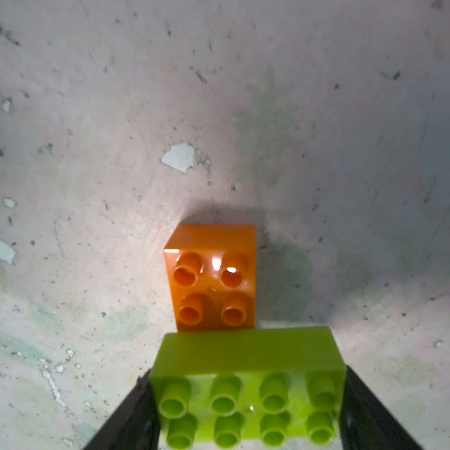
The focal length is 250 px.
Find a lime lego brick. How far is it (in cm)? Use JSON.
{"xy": [240, 385], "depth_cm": 7.5}
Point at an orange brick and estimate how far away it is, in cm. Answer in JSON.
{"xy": [210, 254], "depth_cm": 8.6}
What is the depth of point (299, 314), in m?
0.12
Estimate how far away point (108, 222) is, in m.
0.11
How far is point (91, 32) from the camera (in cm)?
8.0
